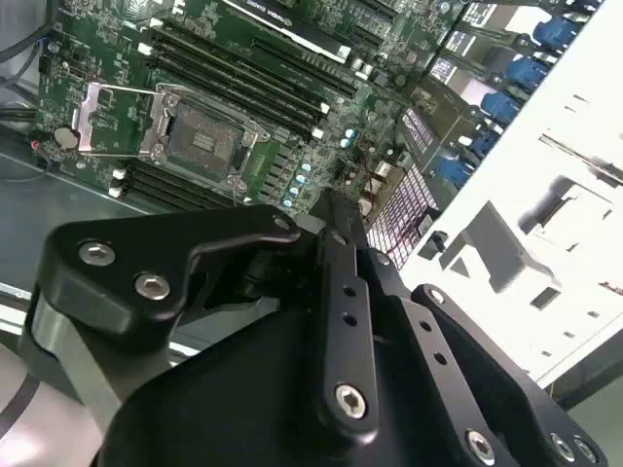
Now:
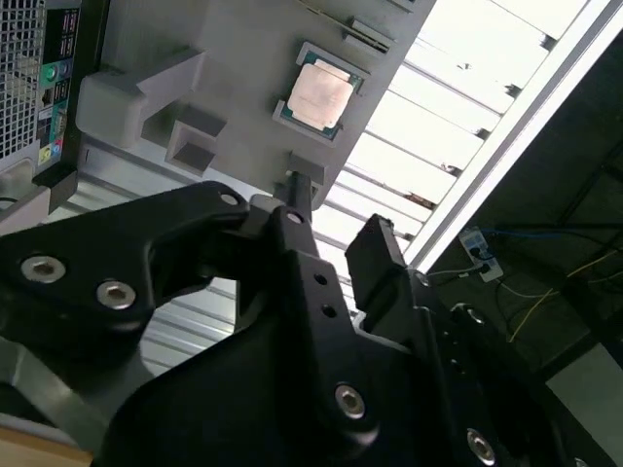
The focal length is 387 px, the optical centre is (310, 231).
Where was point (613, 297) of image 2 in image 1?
out of view
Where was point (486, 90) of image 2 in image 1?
out of view
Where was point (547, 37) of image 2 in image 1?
out of view
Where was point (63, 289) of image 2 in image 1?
on the gripper
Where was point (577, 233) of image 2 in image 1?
out of view
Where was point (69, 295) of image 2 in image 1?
on the gripper
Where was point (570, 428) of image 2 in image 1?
on the gripper
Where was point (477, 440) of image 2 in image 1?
on the gripper
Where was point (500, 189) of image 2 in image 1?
hidden
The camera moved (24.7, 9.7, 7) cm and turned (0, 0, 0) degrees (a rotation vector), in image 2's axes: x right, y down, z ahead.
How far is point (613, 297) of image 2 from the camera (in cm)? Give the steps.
Match in image 1: out of view, so can't triangulate
Depth by eye ~ 142.5 cm
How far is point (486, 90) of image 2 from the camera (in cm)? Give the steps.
Match in image 1: out of view, so can't triangulate
Depth by eye ~ 31.3 cm
